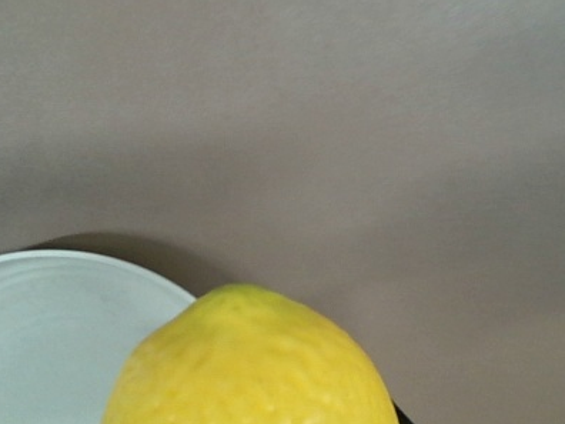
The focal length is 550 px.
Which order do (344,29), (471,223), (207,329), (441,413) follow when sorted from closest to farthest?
(207,329) < (344,29) < (471,223) < (441,413)

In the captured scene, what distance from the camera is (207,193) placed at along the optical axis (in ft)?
0.855

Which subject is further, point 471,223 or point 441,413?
point 441,413

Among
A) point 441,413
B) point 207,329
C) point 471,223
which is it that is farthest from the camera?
point 441,413

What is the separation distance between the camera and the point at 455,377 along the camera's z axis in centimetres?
28.8

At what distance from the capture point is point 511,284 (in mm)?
276

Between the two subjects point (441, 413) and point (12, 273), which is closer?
point (12, 273)

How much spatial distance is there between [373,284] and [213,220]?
0.278 ft

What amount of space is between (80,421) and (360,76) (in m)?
0.215

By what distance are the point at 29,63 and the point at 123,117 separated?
0.046 meters

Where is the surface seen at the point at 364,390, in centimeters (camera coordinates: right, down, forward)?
(1.9, 4.0, 12.4)

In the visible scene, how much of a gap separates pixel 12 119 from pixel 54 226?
52mm

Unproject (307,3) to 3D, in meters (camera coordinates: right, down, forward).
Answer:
(0.011, -0.092, 0.242)

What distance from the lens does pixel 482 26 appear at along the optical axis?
0.806 feet

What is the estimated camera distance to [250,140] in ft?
0.838

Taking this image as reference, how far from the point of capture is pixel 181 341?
0.425 ft

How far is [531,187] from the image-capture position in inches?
10.42

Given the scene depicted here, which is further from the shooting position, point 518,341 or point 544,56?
point 518,341

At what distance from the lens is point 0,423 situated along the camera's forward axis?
277 millimetres

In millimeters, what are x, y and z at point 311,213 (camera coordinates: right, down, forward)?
(14, 1, 264)

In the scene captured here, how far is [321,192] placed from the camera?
0.262 m

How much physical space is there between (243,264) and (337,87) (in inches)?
3.74

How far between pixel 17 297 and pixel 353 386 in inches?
7.60
